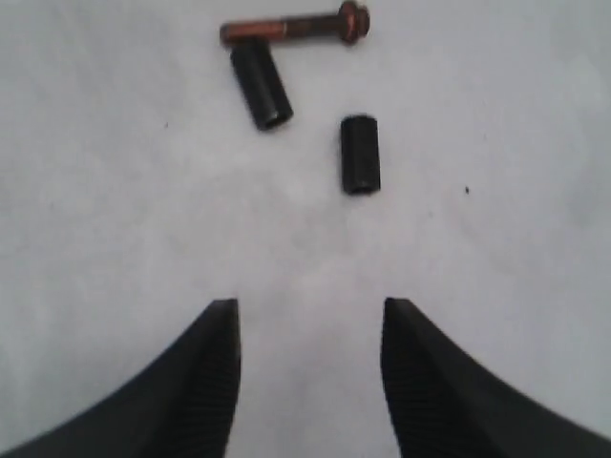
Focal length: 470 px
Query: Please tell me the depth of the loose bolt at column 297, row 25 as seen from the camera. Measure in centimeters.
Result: 22.3 cm
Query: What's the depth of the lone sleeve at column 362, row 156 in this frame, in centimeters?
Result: 22.1 cm
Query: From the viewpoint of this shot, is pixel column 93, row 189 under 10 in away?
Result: yes
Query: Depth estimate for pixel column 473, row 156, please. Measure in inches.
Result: 10.7 in
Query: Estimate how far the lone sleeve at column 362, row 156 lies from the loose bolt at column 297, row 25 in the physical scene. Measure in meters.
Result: 0.069 m
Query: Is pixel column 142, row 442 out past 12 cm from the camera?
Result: no
